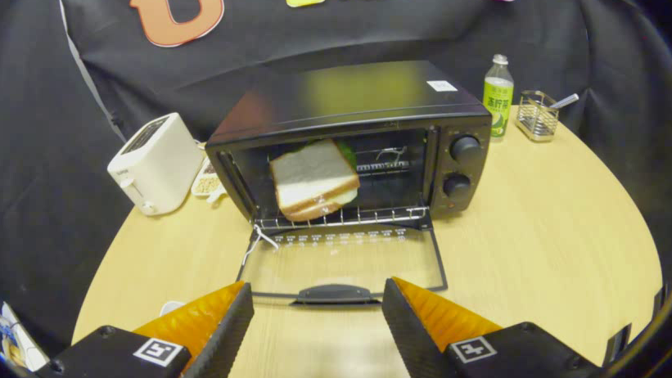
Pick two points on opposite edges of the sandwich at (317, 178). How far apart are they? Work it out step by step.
Real size ~ 10.4 cm
Opposite edges: (276, 190), (354, 169)
Apparent size = sqrt((354 - 276)**2 + (190 - 169)**2) = 81 px
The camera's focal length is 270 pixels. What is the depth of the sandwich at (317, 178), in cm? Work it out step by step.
Distance = focal length * real size / apparent size = 270 * 10.4 / 81 = 34.7 cm
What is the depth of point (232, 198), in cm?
36.3
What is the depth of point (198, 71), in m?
0.681
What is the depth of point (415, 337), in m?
0.090
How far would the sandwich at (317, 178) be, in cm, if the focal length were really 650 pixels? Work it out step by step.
Distance = focal length * real size / apparent size = 650 * 10.4 / 81 = 83.5 cm
